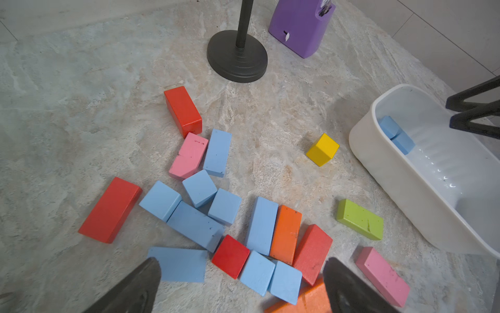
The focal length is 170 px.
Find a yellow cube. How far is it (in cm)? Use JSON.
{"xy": [322, 151], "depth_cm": 24.8}
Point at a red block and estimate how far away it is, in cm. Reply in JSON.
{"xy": [101, 226], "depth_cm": 17.2}
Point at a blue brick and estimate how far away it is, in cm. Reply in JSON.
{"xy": [188, 221], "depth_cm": 19.0}
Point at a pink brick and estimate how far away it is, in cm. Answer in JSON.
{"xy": [372, 264], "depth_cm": 21.4}
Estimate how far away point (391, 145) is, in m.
0.226
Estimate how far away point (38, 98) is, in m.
0.221
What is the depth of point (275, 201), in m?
0.232
